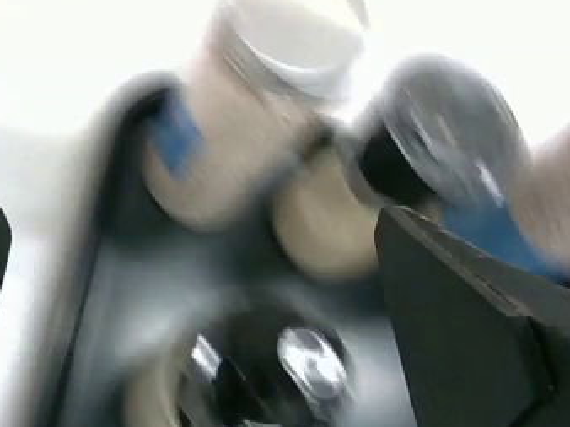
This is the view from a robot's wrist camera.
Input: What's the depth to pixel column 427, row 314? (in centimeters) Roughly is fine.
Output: It's roughly 12 centimeters from the lens.
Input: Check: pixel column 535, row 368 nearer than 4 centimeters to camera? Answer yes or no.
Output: No
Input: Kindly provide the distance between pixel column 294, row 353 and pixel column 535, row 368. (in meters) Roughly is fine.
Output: My estimate is 0.14 meters.
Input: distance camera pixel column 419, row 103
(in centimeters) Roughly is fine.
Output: Roughly 26 centimeters from the viewpoint.
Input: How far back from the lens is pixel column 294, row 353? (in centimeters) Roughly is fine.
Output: Its depth is about 22 centimeters.
